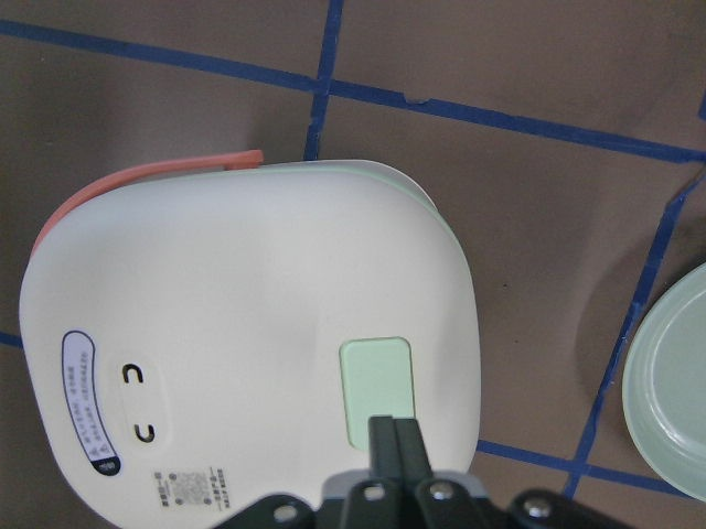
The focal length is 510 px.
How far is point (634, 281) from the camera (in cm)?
35.0
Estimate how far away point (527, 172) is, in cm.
33.9
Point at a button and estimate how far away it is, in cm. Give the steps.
Position in the image: (376, 364)
Edge pixels: (344, 396), (412, 389)
Span in the image = sqrt((412 - 344)^2 + (396 - 389)^2) = 68 px
Real span: about 2.5 cm
Depth = focal length * real span / span in the image = 510 * 2.5 / 68 = 18.8 cm
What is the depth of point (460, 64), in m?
0.327
